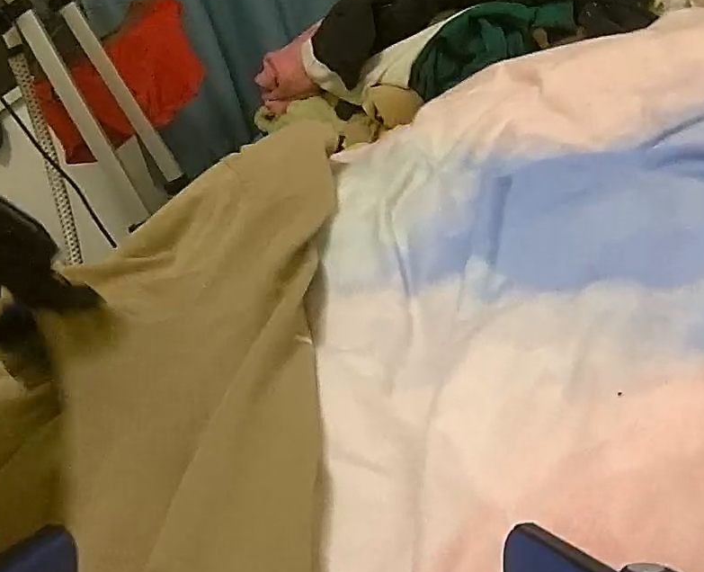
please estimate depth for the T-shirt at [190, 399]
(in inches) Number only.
10.8
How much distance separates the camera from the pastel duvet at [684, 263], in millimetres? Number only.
243
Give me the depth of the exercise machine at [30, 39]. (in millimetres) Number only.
897
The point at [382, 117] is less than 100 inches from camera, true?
yes
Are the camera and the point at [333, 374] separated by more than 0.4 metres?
no
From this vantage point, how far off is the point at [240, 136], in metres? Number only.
1.436
